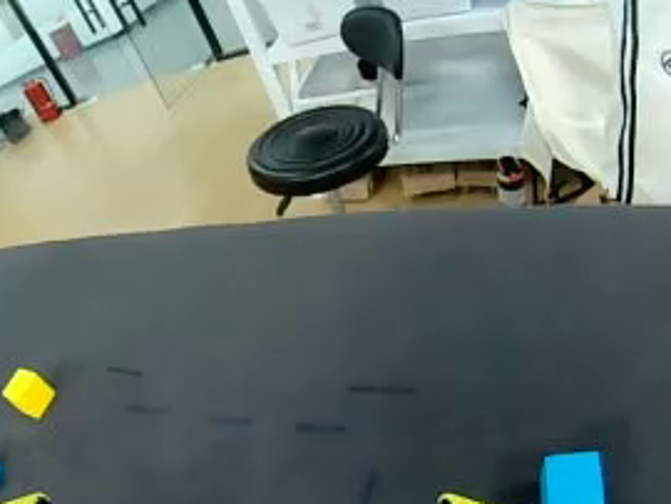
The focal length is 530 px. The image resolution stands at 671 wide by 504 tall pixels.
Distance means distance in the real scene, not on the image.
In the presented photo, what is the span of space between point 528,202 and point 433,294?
1.083m

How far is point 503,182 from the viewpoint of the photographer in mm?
1344

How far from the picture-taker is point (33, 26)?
362.6 centimetres

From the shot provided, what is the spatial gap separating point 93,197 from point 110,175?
20.4cm

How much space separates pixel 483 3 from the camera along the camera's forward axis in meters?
1.326

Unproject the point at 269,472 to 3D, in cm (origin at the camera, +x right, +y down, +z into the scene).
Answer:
(-3.8, 13.5, 29.9)

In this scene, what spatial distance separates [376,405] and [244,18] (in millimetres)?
1410

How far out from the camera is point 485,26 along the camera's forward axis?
1.305m

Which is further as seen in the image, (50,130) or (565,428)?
(50,130)

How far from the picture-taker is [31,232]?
8.265 ft

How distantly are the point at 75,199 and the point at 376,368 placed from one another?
2692 millimetres

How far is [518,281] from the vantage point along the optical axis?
0.361 m

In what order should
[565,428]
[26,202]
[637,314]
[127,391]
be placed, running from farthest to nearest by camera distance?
1. [26,202]
2. [127,391]
3. [637,314]
4. [565,428]

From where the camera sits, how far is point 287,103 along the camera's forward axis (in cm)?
166.7

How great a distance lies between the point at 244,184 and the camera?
2122mm

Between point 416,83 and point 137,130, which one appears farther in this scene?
point 137,130

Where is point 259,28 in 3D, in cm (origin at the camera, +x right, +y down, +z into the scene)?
(-20.9, -68.6, 148.8)

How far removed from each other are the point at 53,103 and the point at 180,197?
2.900 meters

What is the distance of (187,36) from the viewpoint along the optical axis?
11.453 ft

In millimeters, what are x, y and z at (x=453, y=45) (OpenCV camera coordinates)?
(522, -890, 2105)

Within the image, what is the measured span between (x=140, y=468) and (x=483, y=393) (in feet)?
0.771

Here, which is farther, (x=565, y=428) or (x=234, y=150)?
(x=234, y=150)

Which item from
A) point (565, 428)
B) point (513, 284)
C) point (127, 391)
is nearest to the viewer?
point (565, 428)
